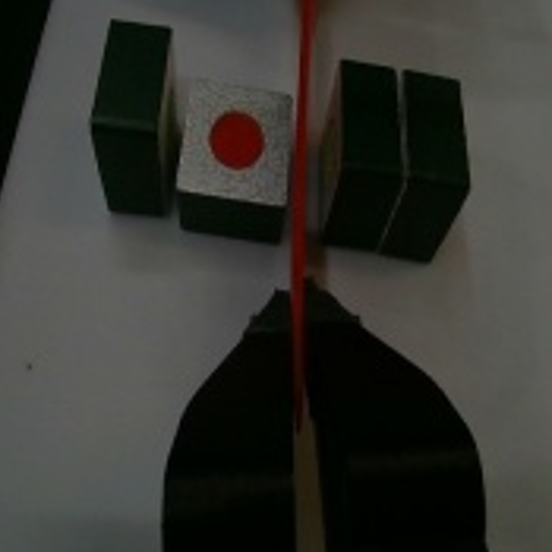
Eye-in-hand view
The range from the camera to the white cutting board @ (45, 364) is 0.139 meters.
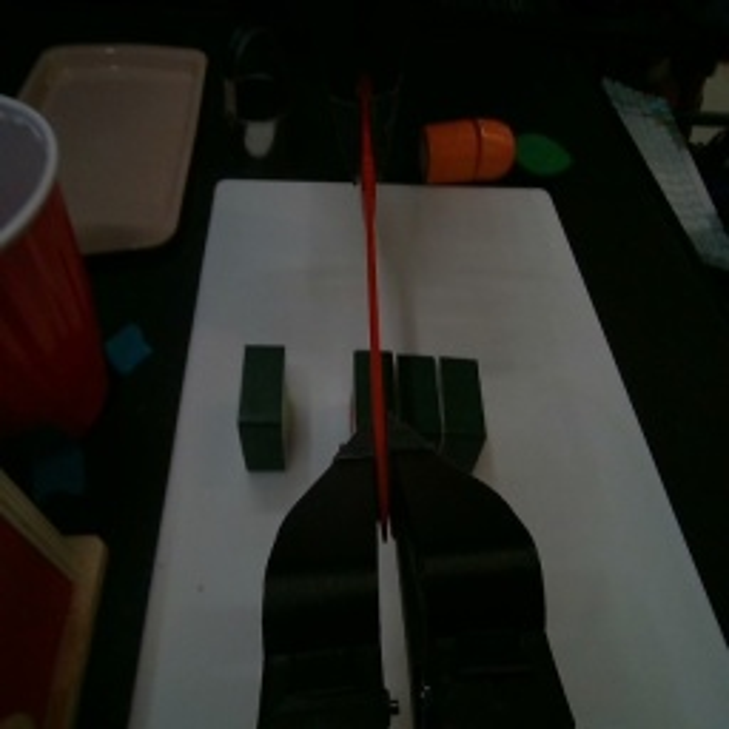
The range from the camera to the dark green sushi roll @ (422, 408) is 0.213 meters.
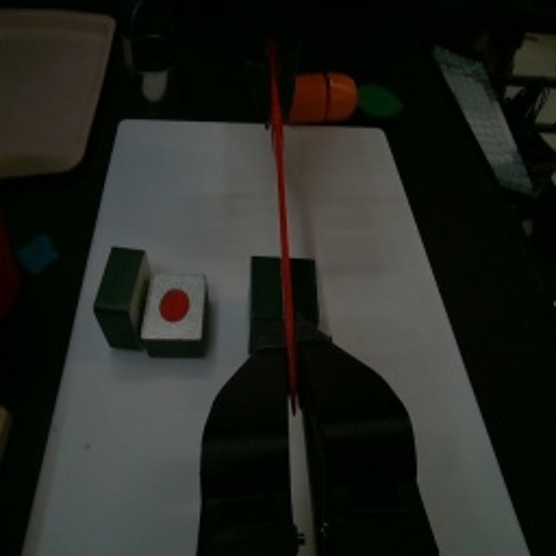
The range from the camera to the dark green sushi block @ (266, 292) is 0.210 meters.
